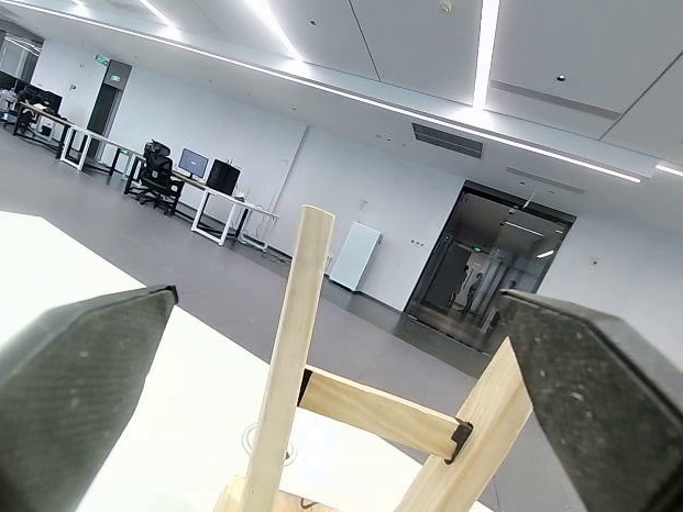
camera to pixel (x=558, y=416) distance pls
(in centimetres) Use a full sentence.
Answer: Pixel (x=558, y=416) is at a depth of 7 cm.
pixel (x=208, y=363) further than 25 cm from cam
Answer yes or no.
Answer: Yes
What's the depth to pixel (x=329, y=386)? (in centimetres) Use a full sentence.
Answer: The camera is separated from pixel (x=329, y=386) by 19 cm.
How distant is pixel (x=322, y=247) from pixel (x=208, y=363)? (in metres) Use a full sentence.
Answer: Pixel (x=208, y=363) and pixel (x=322, y=247) are 0.32 m apart.
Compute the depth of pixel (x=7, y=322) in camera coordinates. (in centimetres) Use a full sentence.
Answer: Pixel (x=7, y=322) has a depth from the camera of 33 cm.
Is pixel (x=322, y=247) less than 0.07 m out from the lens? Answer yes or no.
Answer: No
